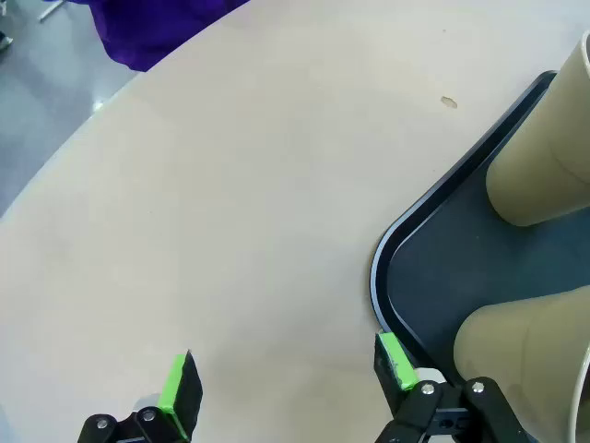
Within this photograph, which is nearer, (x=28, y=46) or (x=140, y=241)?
(x=140, y=241)

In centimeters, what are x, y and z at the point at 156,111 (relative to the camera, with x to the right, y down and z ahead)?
(-12.4, -10.8, 28.0)

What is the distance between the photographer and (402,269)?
229 mm

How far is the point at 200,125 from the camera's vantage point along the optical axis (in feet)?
0.892

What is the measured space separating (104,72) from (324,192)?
1.748 m

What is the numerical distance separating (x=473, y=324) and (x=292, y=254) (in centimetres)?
13.9

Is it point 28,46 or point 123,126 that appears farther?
point 28,46

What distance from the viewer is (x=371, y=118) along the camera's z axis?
259mm

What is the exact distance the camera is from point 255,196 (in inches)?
10.03

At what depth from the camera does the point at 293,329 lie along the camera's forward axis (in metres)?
0.233

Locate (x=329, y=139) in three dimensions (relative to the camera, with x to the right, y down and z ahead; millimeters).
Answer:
(32, -70, 259)

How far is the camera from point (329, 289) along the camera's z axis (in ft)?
0.776

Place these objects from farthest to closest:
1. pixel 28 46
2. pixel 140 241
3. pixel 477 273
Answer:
pixel 28 46
pixel 140 241
pixel 477 273

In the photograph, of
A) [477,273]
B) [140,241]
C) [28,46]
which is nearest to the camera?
[477,273]

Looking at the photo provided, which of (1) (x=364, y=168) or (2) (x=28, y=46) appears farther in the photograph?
(2) (x=28, y=46)

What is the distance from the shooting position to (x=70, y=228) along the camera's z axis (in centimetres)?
26.6

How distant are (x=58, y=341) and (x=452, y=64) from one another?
452mm

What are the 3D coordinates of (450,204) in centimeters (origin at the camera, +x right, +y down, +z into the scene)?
(12.2, -1.8, 23.4)

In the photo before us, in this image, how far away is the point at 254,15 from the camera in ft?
0.967

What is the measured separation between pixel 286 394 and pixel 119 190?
0.218 m

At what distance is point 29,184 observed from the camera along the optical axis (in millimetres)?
284

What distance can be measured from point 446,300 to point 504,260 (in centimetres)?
5.9

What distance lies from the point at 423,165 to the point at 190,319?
0.713 feet
